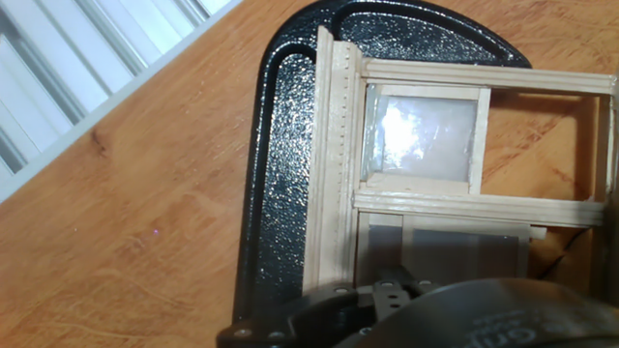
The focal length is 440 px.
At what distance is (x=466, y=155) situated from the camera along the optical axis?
8.41 inches

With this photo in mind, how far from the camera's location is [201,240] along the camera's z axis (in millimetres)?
245

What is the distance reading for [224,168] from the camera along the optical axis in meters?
0.246

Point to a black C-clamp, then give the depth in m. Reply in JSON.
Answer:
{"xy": [285, 174], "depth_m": 0.232}

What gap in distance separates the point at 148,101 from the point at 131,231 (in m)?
0.074

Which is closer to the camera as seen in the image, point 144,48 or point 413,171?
point 413,171

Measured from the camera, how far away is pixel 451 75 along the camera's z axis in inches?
8.23

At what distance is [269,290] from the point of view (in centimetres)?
23.1

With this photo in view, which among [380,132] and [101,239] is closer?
[380,132]

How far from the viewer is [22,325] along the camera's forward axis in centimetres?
24.6

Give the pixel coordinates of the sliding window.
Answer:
(333, 145)

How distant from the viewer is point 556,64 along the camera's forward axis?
0.242 meters

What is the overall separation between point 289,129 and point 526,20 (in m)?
0.144

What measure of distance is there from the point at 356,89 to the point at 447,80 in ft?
0.142

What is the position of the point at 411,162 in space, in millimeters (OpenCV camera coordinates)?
(47, -6, 217)

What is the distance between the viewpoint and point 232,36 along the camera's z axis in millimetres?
248

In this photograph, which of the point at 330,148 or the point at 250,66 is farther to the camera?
the point at 250,66

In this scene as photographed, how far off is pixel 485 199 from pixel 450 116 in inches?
1.71

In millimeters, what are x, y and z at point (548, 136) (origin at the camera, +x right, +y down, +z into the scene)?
(127, -21, 240)
